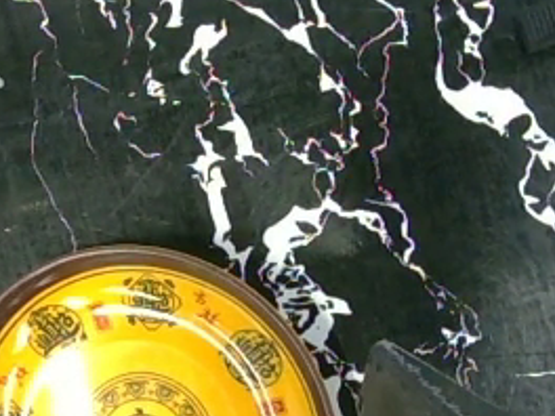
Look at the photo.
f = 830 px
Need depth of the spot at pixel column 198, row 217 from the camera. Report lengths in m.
0.308

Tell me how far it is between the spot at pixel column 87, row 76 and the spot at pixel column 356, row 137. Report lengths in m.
0.105

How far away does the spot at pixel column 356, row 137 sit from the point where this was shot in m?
0.303

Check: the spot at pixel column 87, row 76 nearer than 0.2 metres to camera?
nope

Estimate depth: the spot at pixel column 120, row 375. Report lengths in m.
0.306

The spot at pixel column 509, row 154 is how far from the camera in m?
0.297

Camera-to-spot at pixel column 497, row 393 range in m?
0.295

